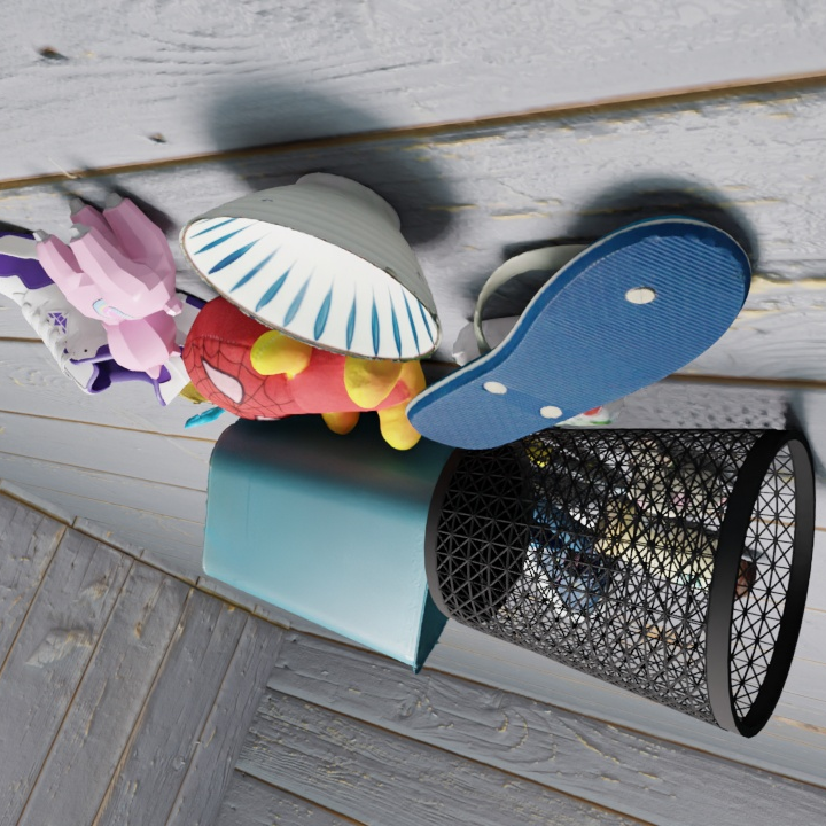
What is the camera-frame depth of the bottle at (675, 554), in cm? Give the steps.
Edges: (597, 520), (755, 580)
Actual size across the view: about 17.0 cm
Size in pixels = sqrt((755 - 597)^2 + (580 - 520)^2) = 169 px
Focal length: about 1050 px
Distance from the camera = focal length * actual size / size in pixels = 1050 * 17.0 / 169 = 105.6 cm
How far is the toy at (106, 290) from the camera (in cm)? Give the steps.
Edges: (41, 233), (156, 379)
Actual size across the view: about 15.0 cm
Size in pixels = sqrt((156 - 41)^2 + (379 - 233)^2) = 186 px
Distance from the camera = focal length * actual size / size in pixels = 1050 * 15.0 / 186 = 84.7 cm
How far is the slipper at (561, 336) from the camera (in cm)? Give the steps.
Edges: (432, 440), (735, 240)
Actual size across the view: about 23.1 cm
Size in pixels = sqrt((735 - 432)^2 + (440 - 240)^2) = 363 px
Distance from the camera = focal length * actual size / size in pixels = 1050 * 23.1 / 363 = 66.8 cm
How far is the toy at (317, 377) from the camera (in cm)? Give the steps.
Edges: (181, 356), (420, 434)
Actual size across the view: about 21.0 cm
Size in pixels = sqrt((420 - 181)^2 + (434 - 356)^2) = 251 px
Distance from the camera = focal length * actual size / size in pixels = 1050 * 21.0 / 251 = 87.8 cm
